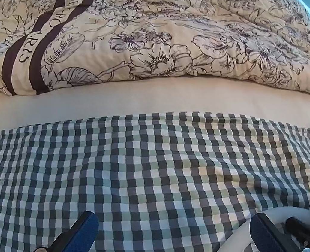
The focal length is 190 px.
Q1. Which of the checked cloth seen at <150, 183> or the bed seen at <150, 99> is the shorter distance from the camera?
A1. The checked cloth

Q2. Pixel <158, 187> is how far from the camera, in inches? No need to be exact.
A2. 7 in

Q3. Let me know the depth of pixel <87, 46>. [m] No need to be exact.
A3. 0.31 m

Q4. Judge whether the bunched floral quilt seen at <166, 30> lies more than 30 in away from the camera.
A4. No

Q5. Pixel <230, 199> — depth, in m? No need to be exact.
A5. 0.18 m

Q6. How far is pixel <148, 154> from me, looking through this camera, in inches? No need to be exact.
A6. 9 in

